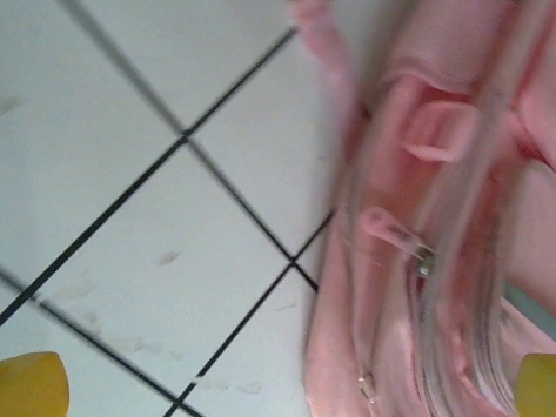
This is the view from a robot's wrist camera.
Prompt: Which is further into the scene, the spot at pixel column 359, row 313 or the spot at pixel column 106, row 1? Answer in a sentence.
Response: The spot at pixel column 359, row 313 is the more distant one.

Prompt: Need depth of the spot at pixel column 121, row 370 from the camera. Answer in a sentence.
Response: It's about 230 millimeters away.

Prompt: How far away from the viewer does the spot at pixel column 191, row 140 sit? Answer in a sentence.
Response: I'd estimate 232 millimeters.

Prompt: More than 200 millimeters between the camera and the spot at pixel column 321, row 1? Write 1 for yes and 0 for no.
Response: 1

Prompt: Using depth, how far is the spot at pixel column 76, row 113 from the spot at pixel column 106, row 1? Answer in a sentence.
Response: I'd say 50 millimeters.

